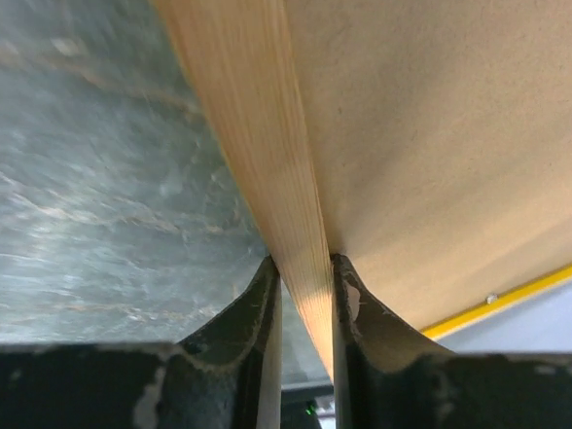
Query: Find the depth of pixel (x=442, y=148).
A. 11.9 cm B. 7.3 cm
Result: A
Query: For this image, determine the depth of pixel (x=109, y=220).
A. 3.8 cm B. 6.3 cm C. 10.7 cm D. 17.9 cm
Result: C
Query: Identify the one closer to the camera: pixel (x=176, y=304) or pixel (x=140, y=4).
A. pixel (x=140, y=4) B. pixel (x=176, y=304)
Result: A
